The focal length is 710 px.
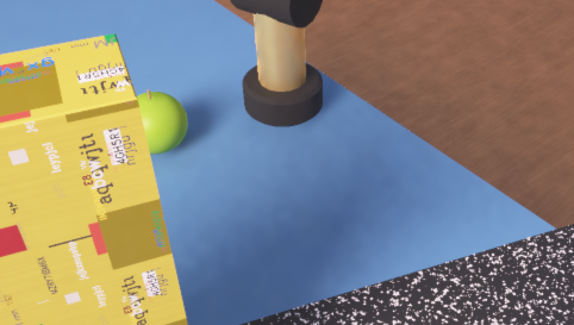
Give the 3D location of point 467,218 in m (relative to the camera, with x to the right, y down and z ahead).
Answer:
(0.163, 0.051, 0.631)

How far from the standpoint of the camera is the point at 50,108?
11.33 inches

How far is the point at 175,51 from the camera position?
0.86 m

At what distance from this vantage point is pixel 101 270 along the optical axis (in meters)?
0.34

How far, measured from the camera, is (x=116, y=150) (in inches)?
11.97

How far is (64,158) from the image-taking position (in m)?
0.30

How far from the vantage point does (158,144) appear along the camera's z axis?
68.8cm

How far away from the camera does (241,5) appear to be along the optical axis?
2.232ft

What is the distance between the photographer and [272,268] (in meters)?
0.60

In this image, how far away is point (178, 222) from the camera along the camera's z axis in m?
0.65
